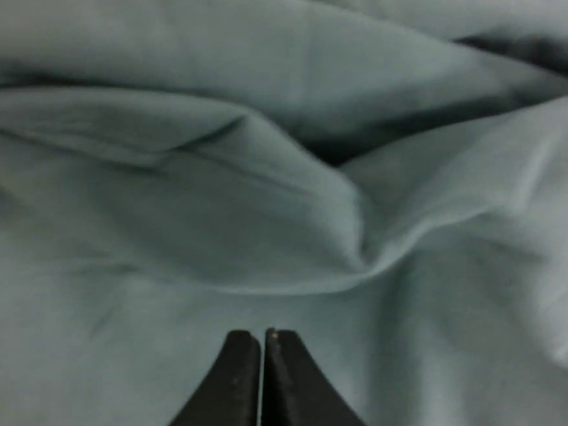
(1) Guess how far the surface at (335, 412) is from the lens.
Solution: Roughly 8.4 cm.
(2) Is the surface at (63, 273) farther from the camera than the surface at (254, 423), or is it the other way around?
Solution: Farther: the surface at (63, 273)
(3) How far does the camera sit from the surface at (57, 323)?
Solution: It's 19.6 cm away.
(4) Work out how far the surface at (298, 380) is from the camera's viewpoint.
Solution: Approximately 9.3 cm.
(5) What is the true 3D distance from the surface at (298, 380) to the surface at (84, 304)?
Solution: Approximately 12.9 cm.
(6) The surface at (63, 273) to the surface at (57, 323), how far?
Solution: Close to 1.7 cm.
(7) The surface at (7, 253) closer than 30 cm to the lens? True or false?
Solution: True
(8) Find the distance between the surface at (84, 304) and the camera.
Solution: About 19.9 cm from the camera.
